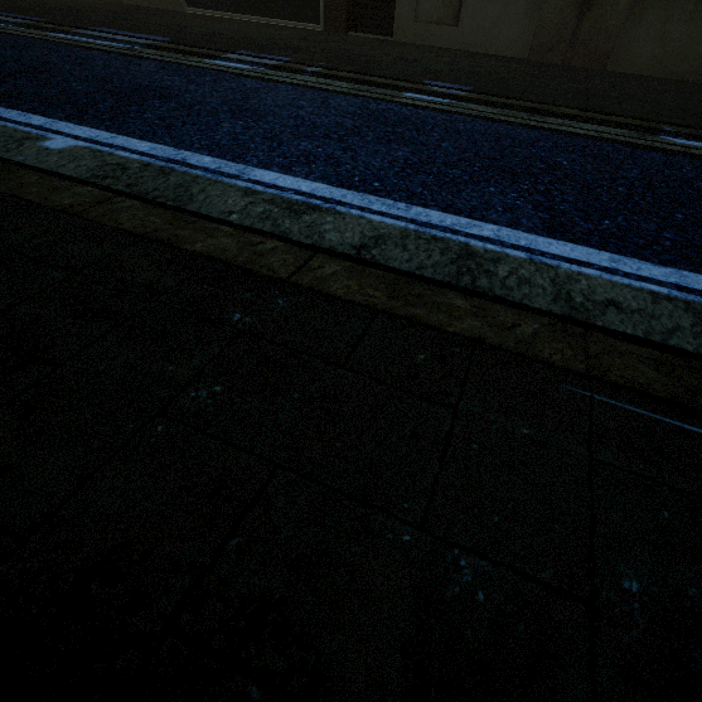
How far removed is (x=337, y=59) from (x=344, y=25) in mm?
4298

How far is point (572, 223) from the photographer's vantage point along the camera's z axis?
241 cm

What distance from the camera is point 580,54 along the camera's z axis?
25.4 feet

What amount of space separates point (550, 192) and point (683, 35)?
26.4 ft

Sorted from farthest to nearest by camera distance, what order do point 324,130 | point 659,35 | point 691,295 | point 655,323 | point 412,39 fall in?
point 412,39
point 659,35
point 324,130
point 691,295
point 655,323

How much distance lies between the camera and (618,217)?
8.25ft

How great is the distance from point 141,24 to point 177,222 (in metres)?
8.87

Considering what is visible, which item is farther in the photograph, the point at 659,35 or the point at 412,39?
the point at 412,39

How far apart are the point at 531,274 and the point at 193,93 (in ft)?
13.6

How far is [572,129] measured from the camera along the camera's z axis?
13.6 feet

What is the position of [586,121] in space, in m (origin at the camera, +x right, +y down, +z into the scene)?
(2.83, -2.77, 4.57)

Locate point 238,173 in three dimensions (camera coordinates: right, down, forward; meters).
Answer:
(-0.75, -1.20, 2.69)

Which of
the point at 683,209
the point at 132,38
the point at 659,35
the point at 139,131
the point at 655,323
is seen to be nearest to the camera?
the point at 655,323

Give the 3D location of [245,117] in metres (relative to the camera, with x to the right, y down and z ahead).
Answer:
(-0.97, -2.17, 3.68)

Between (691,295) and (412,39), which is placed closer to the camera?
(691,295)

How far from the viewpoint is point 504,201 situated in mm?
2606

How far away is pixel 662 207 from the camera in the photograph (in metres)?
2.68

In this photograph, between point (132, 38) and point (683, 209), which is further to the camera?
point (132, 38)

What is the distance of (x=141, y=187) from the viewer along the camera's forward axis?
2.50m

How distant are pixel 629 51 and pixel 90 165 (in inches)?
390

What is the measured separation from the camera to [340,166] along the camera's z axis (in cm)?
289

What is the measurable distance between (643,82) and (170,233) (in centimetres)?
891

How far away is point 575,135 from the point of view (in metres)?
3.97
